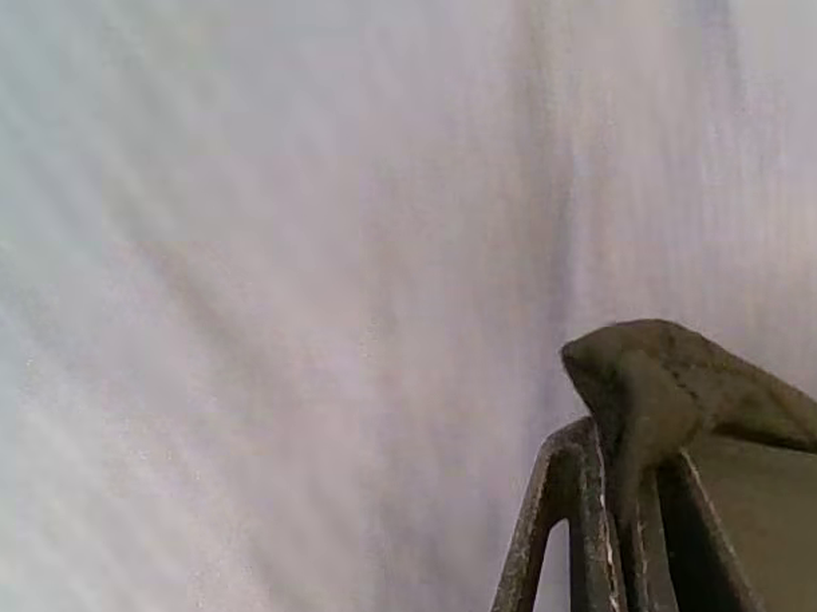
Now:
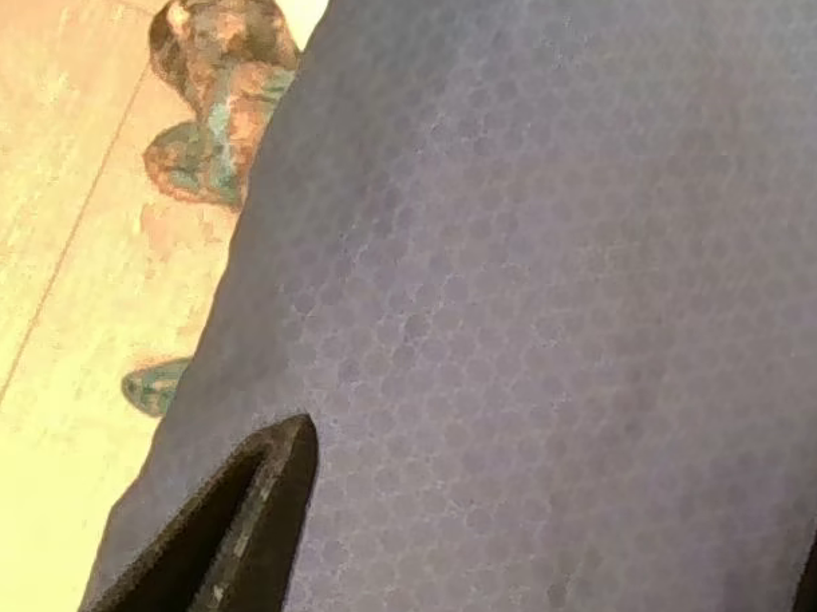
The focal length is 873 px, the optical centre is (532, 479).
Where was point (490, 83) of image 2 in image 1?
out of view
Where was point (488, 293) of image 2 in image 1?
out of view
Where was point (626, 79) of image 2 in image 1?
out of view
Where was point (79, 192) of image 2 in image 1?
out of view
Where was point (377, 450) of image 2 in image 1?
out of view
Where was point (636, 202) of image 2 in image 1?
out of view
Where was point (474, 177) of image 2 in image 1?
out of view
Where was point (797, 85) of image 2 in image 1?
out of view
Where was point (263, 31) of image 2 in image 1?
out of view
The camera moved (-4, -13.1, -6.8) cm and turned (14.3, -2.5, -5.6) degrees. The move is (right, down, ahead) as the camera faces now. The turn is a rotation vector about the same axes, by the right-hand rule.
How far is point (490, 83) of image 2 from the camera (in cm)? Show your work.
In image 1: out of view, so can't triangulate
Estimated depth ≈ 22.1 cm
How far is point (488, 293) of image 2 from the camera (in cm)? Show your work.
In image 1: out of view, so can't triangulate
Estimated depth ≈ 21.5 cm
